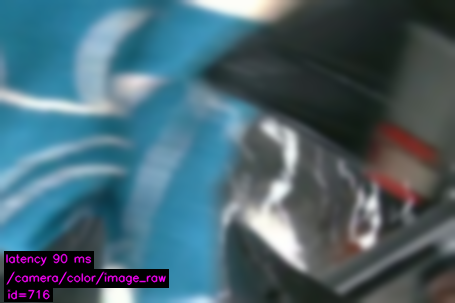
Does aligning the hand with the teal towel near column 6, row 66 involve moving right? No
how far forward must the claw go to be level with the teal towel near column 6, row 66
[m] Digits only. 0.094
